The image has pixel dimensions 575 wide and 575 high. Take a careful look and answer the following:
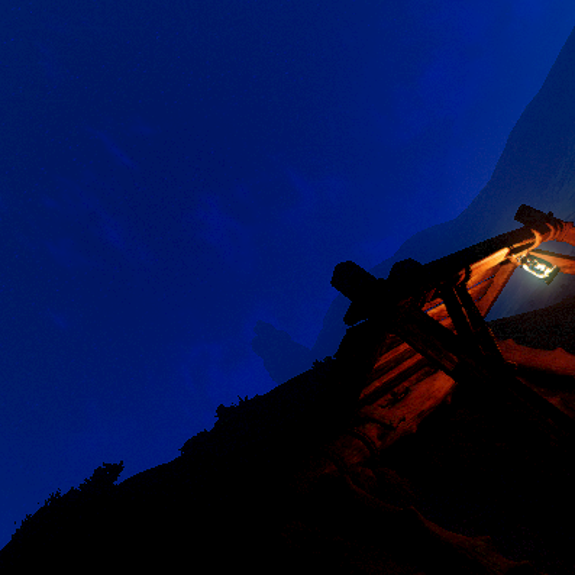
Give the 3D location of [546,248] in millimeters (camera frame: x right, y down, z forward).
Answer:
(31185, -4385, 57253)

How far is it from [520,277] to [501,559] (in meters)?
68.4

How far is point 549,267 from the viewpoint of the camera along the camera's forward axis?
550 centimetres

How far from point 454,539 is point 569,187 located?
3411 inches

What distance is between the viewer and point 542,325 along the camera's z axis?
34.7 feet

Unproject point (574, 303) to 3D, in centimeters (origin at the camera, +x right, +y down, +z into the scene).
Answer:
(706, 45, 1168)

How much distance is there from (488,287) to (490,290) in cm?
8

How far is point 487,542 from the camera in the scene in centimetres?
389

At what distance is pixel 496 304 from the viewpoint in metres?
70.6

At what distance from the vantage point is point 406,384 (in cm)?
699

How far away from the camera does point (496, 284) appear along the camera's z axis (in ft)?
24.4

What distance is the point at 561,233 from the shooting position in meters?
7.12

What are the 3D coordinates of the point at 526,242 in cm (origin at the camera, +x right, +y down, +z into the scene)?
(302, -53, 601)

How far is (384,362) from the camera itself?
5.62 meters

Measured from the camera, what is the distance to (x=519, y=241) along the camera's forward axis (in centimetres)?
589
